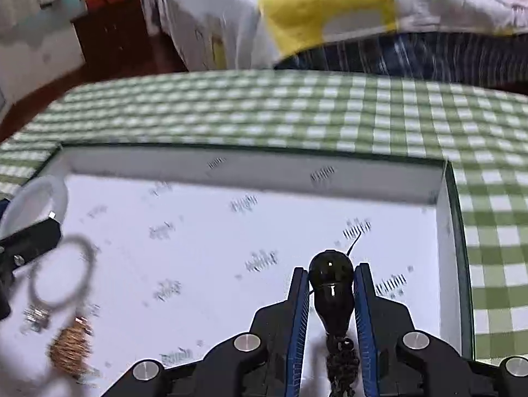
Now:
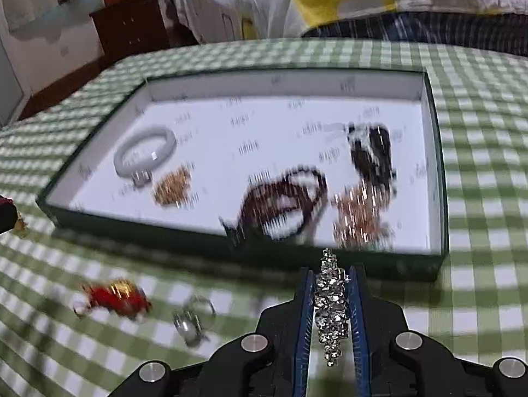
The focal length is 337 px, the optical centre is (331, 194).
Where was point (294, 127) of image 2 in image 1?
[236, 256]
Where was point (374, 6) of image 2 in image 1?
[370, 25]
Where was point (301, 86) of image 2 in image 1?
[253, 174]
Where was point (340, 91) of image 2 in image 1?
[311, 185]
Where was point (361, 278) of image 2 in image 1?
on the gripper
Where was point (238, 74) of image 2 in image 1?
[167, 149]
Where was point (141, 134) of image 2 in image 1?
hidden
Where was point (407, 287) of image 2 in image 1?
out of view
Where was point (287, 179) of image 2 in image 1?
hidden
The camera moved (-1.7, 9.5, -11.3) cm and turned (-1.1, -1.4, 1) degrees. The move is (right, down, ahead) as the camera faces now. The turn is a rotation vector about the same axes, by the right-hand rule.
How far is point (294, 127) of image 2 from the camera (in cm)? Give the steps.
Match in image 1: (236, 256)
Lens distortion: small
Without the rotation = (236, 256) rotated by (1.1, 1.4, -1) degrees = (246, 251)
Disparity in y = 251 - 127 = 124 px
Pixels from centre = 251 - 194 = 57 px
Depth = (focal length * move down - pixels from centre * move ahead) / disparity = (337 * 9.5 - 57 * (-11.3)) / 124 = (3201.5 - (-644.1)) / 124 = 3845.6 / 124 = 31.0 cm
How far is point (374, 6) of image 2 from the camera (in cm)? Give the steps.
Match in image 1: (370, 25)
Lens distortion: too large to triangulate
Depth: about 57.1 cm
